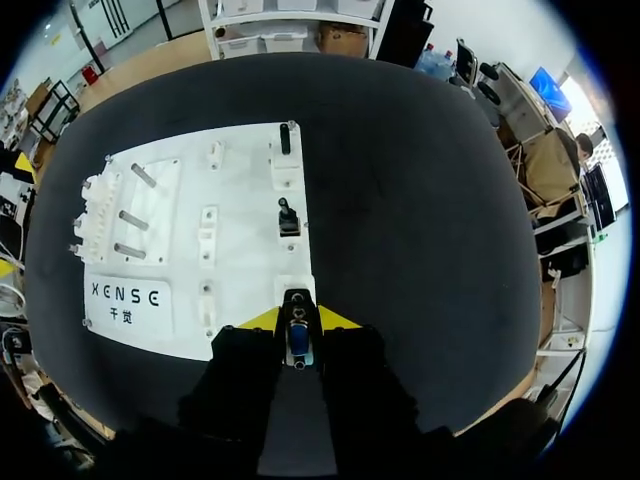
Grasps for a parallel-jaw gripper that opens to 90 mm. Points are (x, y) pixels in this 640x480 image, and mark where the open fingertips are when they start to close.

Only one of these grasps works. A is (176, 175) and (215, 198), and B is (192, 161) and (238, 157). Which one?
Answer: B

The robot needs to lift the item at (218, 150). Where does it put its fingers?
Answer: [[200, 157], [231, 154]]

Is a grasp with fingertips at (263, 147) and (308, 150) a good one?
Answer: Yes

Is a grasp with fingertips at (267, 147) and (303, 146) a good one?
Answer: Yes

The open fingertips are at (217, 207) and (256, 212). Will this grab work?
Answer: No

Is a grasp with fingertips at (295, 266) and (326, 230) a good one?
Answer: No

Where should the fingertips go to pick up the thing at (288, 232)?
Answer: [[267, 225], [315, 230]]

